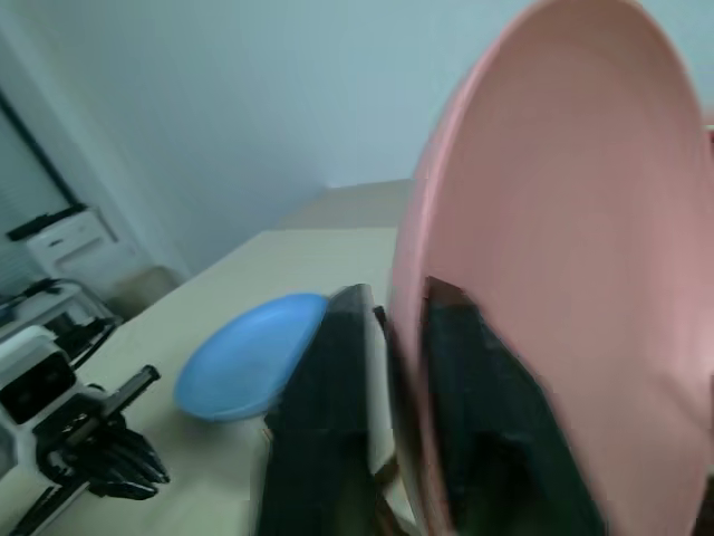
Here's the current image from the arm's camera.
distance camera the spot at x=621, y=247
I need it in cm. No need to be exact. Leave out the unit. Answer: 17
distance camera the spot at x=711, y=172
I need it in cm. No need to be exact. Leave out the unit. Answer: 17
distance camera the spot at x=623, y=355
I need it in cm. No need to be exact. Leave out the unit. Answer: 17
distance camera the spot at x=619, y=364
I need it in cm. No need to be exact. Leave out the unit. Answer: 17
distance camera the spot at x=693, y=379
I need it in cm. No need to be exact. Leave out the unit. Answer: 17
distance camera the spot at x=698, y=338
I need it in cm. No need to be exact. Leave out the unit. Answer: 18
